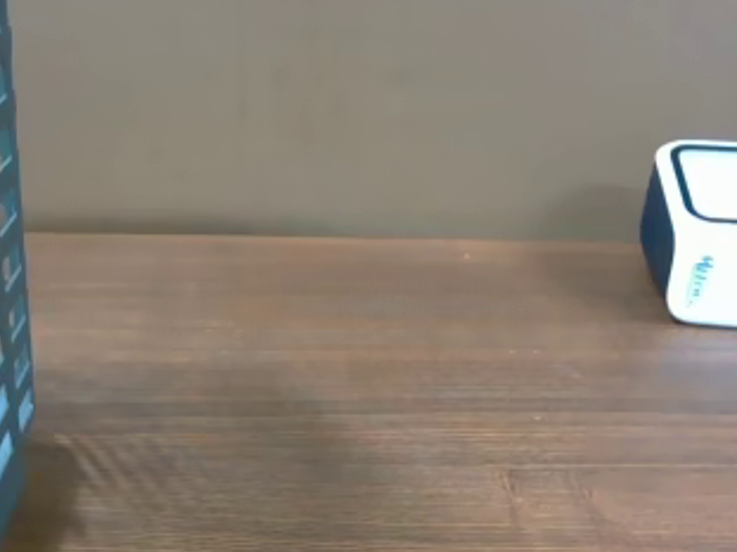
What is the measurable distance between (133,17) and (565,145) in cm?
34.3

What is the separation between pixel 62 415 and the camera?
1.315 ft

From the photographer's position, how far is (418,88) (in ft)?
1.972

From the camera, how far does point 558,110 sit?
2.012 ft

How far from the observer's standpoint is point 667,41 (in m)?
0.595

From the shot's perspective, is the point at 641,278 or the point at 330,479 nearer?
the point at 330,479

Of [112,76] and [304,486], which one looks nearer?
[304,486]

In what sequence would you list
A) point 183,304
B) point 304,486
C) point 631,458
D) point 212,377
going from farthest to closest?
1. point 183,304
2. point 212,377
3. point 631,458
4. point 304,486

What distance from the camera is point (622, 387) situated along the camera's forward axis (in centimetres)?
45.4

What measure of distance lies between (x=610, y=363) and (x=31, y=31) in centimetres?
47.3

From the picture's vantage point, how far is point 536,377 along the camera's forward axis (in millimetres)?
457

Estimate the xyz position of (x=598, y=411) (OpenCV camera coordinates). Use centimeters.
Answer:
(12.4, 7.5, 43.1)

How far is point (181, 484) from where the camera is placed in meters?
0.358

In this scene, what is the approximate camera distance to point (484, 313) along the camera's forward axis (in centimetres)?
52.6

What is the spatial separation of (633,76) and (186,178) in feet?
1.152

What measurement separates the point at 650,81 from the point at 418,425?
34.7 centimetres

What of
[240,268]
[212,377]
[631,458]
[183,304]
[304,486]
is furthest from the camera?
[240,268]

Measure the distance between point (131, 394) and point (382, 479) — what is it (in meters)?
0.153

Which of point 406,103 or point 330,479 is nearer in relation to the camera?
point 330,479

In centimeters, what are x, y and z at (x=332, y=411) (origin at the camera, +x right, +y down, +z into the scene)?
(-2.0, 7.4, 41.8)

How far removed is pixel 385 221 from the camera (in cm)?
64.7

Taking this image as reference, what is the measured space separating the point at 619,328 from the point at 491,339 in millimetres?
88

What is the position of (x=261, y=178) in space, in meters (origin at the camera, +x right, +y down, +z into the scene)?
(-0.088, -0.078, 0.626)
